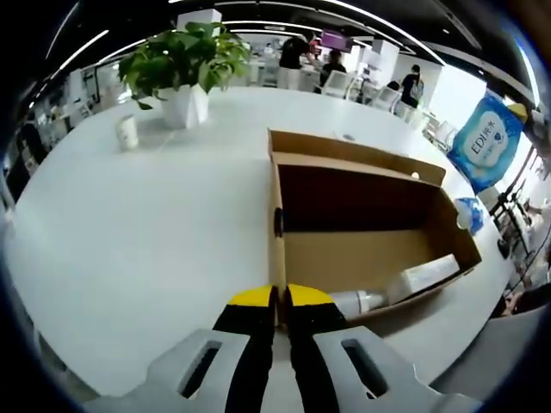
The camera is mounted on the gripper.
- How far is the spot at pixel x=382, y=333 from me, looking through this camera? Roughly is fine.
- approx. 15 centimeters
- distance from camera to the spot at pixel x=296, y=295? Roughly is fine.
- approx. 9 centimeters
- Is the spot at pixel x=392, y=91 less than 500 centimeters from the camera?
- yes
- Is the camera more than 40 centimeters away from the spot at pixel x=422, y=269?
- no
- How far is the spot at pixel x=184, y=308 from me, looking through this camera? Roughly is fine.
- approx. 15 centimeters
